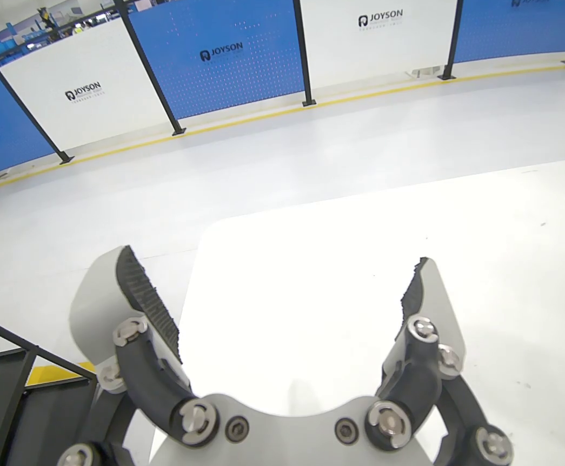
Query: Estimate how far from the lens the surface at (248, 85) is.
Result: 2.64 m
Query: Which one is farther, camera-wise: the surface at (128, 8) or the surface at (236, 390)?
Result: The surface at (128, 8)
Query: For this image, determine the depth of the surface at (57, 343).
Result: 1.26 m
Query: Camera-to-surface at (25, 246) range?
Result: 1.96 m
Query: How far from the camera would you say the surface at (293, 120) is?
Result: 2.61 m
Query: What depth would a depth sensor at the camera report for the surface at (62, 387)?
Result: 0.78 m
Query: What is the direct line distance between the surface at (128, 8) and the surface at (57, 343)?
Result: 2.74 m
